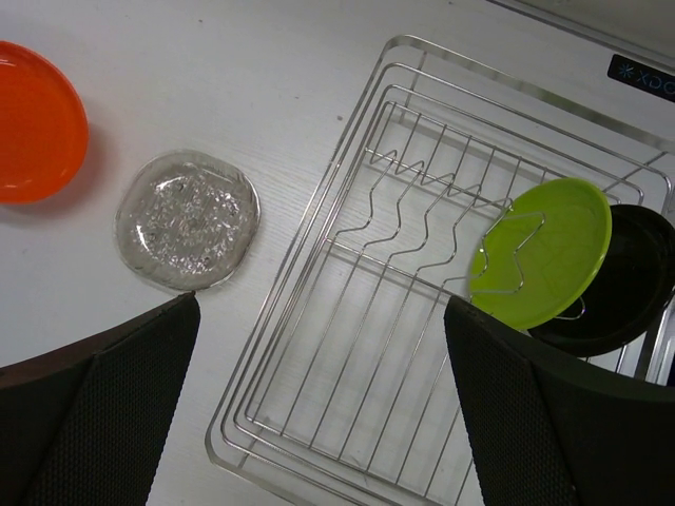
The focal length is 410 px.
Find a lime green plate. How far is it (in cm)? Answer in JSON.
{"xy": [563, 215], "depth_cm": 36.1}
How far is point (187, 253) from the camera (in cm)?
43.7
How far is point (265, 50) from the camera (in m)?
0.487
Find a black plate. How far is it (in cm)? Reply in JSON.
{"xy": [629, 292], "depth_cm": 32.9}
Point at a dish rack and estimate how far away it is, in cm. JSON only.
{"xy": [339, 411], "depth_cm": 42.3}
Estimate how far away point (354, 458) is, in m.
0.416
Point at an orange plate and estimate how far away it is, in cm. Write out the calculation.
Position in the image: (43, 120)
Opposite edges: (44, 59), (44, 197)
Apparent size = 197 - 59 = 138 px
Real size ~ 13.7 cm
Depth = focal length * real size / apparent size = 410 * 13.7 / 138 = 40.7 cm
